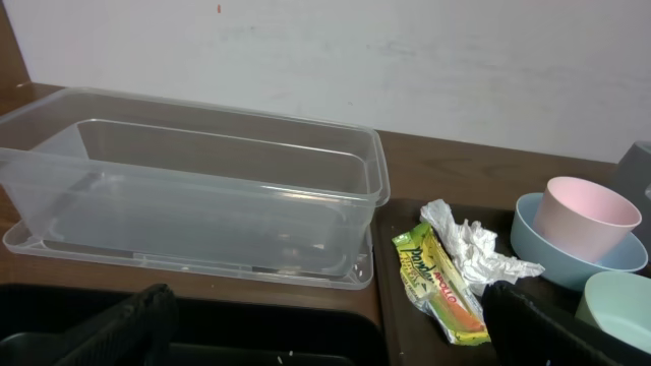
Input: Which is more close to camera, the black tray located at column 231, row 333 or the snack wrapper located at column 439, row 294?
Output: black tray
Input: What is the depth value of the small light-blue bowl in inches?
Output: 12.2
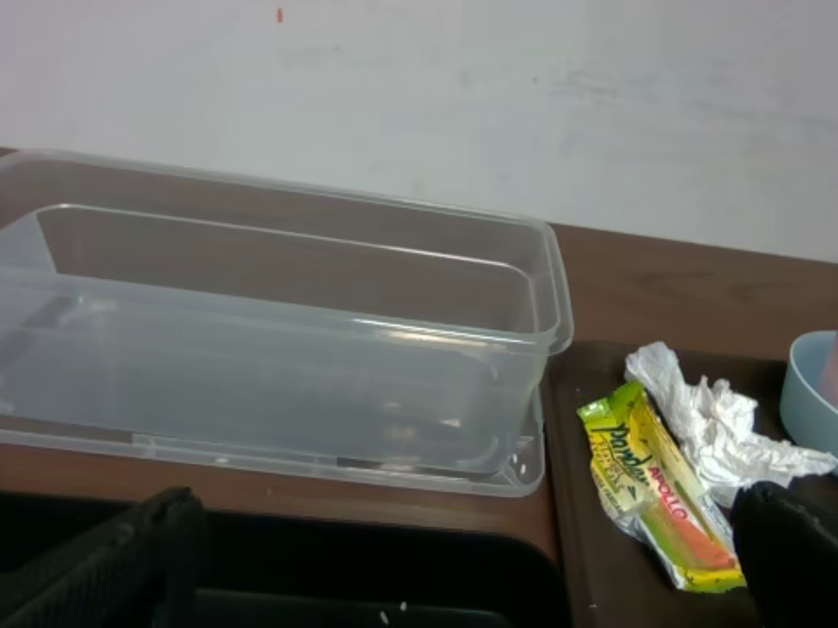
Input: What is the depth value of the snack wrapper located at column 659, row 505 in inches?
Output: 11.7
